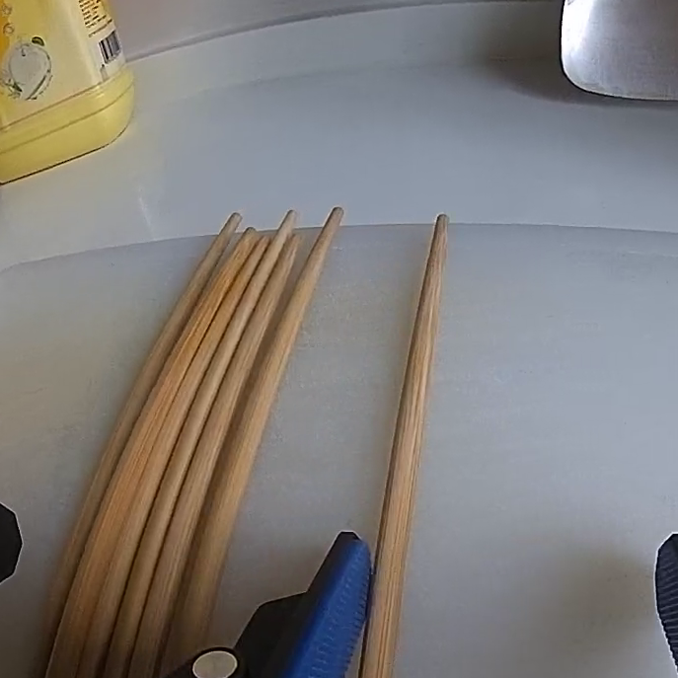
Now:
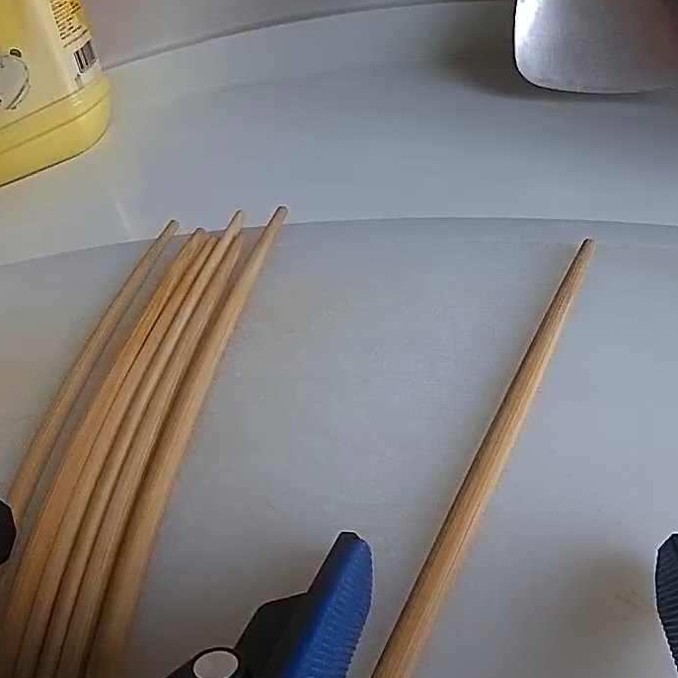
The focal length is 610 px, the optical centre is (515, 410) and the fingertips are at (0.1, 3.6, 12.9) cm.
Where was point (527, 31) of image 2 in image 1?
[575, 34]
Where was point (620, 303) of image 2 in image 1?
out of view
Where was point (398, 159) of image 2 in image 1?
[447, 161]
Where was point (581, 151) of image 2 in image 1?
[633, 159]
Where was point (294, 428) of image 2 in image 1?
[372, 441]
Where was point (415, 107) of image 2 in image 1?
[456, 108]
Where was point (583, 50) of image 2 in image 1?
[630, 56]
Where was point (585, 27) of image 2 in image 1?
[633, 32]
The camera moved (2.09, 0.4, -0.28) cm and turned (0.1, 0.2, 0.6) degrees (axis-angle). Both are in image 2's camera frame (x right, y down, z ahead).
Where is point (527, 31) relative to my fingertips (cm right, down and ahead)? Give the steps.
Same point in image 1: (575, 34)
Lens distortion: too large to triangulate
Depth: about 26.6 cm
Right of the camera: about 0.6 cm
Down from the camera: about -19.2 cm
From the fingertips = (right, down, depth) - fingertips = (0.6, -19.2, 26.6) - (0.1, 3.6, 12.9) = (0.5, -22.8, 13.7) cm
Between the fingers? no
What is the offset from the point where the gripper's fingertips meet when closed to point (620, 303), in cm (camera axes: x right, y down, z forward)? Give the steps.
Same point in image 1: out of view, so can't triangulate
Depth: about 17.7 cm
Right of the camera = (x - centre x) * depth / focal length = (620 - 515) * 17.7 / 610 = 3.0 cm
Down from the camera = (y - centre y) * depth / focal length = (303 - 410) * 17.7 / 610 = -3.1 cm
From the fingertips = (right, down, depth) - fingertips = (3.0, -3.1, 17.7) - (0.1, 3.6, 12.9) = (2.9, -6.7, 4.8) cm
Between the fingers? no
